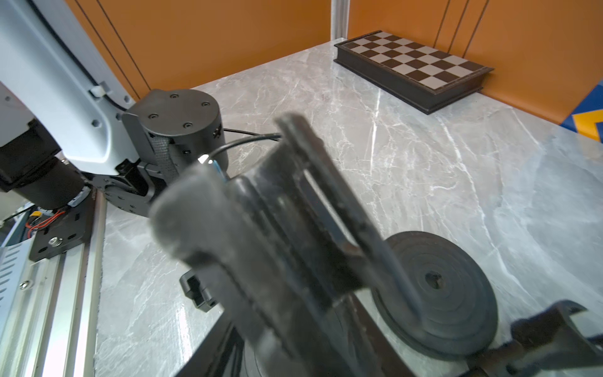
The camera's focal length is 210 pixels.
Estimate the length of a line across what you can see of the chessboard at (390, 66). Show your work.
Physical size: about 31.4 cm
Endpoints: (338, 48), (469, 94)
Size in pixels = sqrt((469 - 338)^2 + (94 - 48)^2) = 139 px
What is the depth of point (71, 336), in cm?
22.5
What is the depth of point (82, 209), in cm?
32.6
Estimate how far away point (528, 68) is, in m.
0.380
